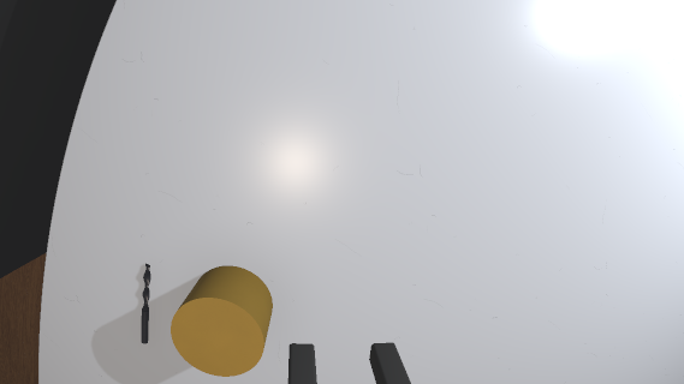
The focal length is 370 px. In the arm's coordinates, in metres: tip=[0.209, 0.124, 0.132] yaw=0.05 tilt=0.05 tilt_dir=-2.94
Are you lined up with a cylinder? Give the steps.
Cylinder: pixel (224, 322)
Where the gripper would land: (331, 251)
Error right in the image ≈ -0.064 m
Error up in the image ≈ -0.031 m
Image right, in the arm's axes = (cos(yaw), sin(yaw)) = (cos(0.05), sin(0.05)) = (0.999, 0.050)
Image up, in the arm's axes = (-sin(yaw), cos(yaw)) = (-0.050, 0.999)
Move = error right × image right + error up × image up = -0.064 × (0.999, 0.050) + (-0.031) × (-0.050, 0.999) = (-0.062, -0.034) m
New position = tip + move = (0.209, 0.124) + (-0.062, -0.034) = (0.147, 0.090) m
Distance to move = √((-0.062)² + (-0.034)²) = 0.071 m
Lined up (within 0.02 m)? 0.071 ≥ 0.02, so no
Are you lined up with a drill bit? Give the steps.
Drill bit: pixel (146, 306)
Where the gripper would land: (331, 251)
Error right in the image ≈ -0.139 m
Error up in the image ≈ -0.054 m
Image right, in the arm's axes = (cos(yaw), sin(yaw)) = (cos(0.05), sin(0.05)) = (0.999, 0.050)
Image up, in the arm's axes = (-sin(yaw), cos(yaw)) = (-0.050, 0.999)
Move = error right × image right + error up × image up = -0.139 × (0.999, 0.050) + (-0.054) × (-0.050, 0.999) = (-0.136, -0.061) m
New position = tip + move = (0.209, 0.124) + (-0.136, -0.061) = (0.073, 0.063) m
Distance to move = √((-0.136)² + (-0.061)²) = 0.149 m
Lined up (within 0.02 m)? 0.149 ≥ 0.02, so no
